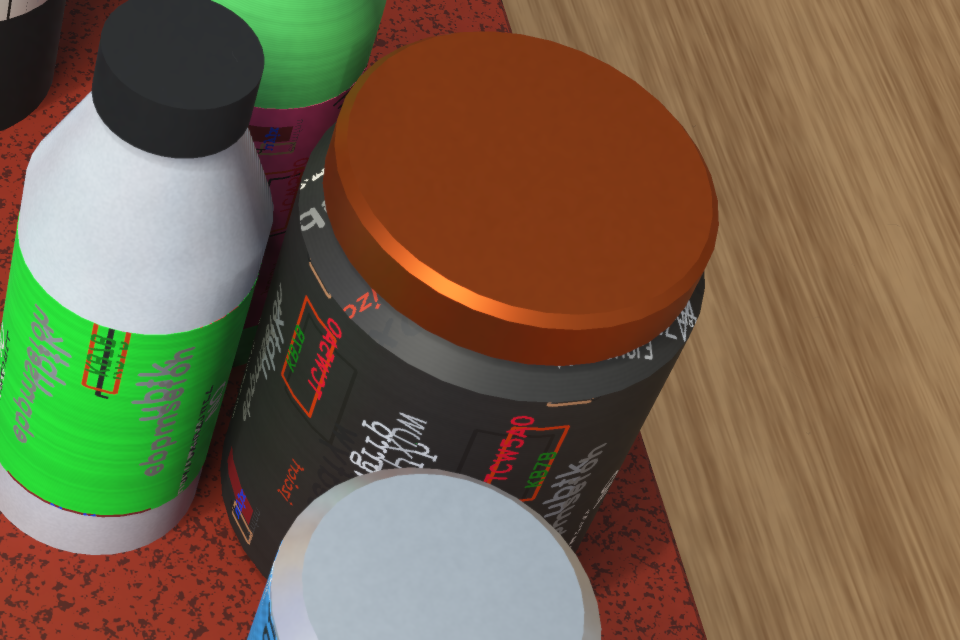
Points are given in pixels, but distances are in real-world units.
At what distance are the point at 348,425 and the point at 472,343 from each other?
39 millimetres

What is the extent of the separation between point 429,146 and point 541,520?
9.7 cm

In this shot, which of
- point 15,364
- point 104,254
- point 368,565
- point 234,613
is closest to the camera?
point 368,565

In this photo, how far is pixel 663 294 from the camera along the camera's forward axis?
42.7 cm

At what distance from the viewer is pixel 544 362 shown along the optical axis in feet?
1.39

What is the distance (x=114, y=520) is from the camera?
0.49 m

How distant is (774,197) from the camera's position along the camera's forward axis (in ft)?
5.22

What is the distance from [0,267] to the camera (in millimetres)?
539

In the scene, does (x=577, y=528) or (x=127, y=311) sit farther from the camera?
(x=577, y=528)

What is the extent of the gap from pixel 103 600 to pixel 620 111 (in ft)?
0.51

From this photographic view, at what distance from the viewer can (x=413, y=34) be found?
62.7cm

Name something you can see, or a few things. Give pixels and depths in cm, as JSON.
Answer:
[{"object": "bottle", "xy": [132, 280], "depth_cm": 42.6}]

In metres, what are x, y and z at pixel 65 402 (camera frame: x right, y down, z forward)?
(-0.083, 0.017, 0.456)

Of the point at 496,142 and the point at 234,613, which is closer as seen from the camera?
the point at 496,142

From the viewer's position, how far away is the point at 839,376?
1500 millimetres

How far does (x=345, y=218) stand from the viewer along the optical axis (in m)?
0.43

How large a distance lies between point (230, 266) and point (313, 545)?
9.8cm

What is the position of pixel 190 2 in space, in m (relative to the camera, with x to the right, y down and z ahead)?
(-0.054, -0.059, 0.421)
